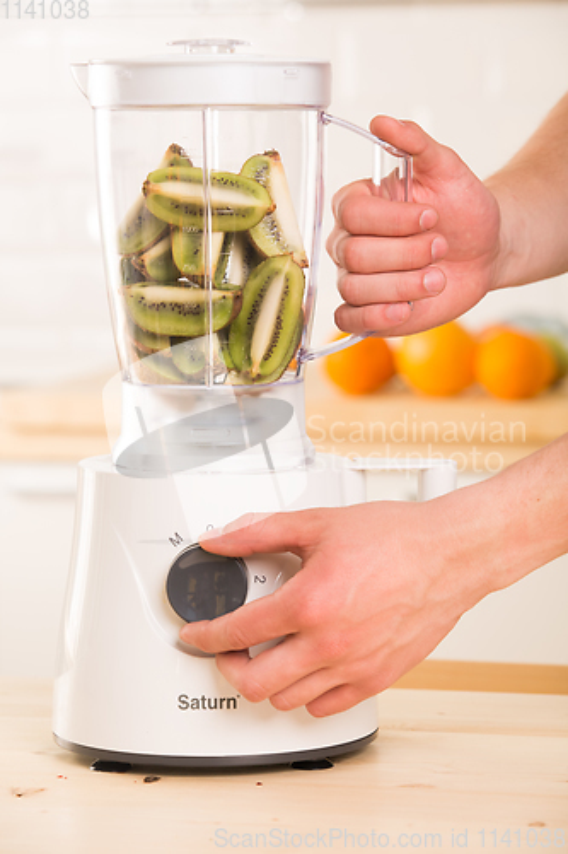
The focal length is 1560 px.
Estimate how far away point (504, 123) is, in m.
1.871
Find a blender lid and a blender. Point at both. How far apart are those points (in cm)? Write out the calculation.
Blender lid: at (205, 77), depth ≈ 76.2 cm
Blender: at (202, 400), depth ≈ 78.5 cm
Difference across the image ≈ 15.7 cm
Depth difference = 78.5 - 76.2 = 2.3 cm
Distance = √(difference across the image² + depth difference²) = √(15.7² + 2.3²) = 15.9 cm
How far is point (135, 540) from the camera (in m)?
0.770
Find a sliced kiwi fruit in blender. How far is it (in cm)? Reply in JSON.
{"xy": [200, 198], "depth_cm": 79.7}
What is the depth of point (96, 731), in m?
0.775
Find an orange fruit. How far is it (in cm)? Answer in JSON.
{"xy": [439, 359], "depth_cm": 157.9}
